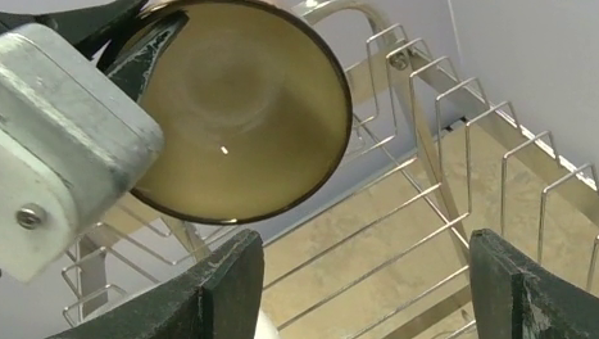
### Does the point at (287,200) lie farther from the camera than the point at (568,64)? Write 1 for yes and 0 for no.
0

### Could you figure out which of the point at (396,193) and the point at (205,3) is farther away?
The point at (396,193).

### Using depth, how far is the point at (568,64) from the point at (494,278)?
Roughly 0.574 meters.

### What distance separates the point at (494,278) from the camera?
Roughly 0.115 meters.

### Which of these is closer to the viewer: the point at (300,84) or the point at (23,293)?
The point at (300,84).

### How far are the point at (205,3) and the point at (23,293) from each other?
Roughly 0.658 meters.

